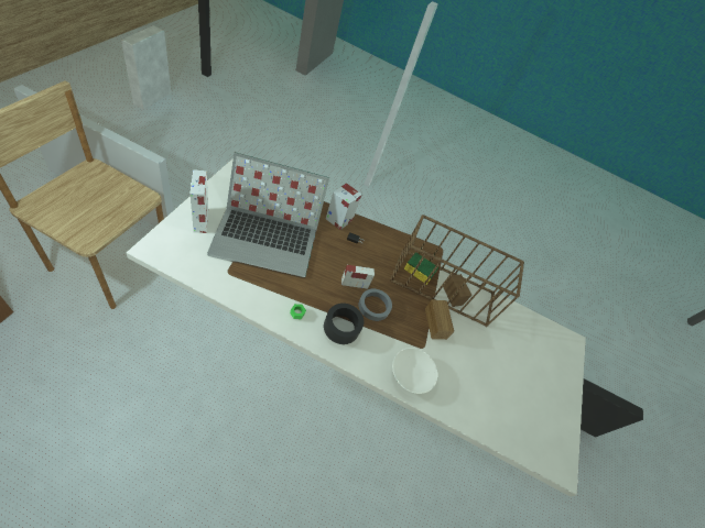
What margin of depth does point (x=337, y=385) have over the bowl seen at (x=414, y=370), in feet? 2.9 feet
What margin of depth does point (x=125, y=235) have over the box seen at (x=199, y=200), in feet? 3.6 feet
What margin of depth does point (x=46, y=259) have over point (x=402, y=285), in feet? 2.1 feet
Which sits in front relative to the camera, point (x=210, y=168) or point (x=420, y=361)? Point (x=420, y=361)
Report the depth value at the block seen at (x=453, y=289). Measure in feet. 4.4 feet
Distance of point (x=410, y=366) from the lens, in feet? 3.8 feet
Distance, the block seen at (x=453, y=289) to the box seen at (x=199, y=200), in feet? 2.7 feet
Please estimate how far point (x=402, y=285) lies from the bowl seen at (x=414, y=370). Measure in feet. 0.9 feet
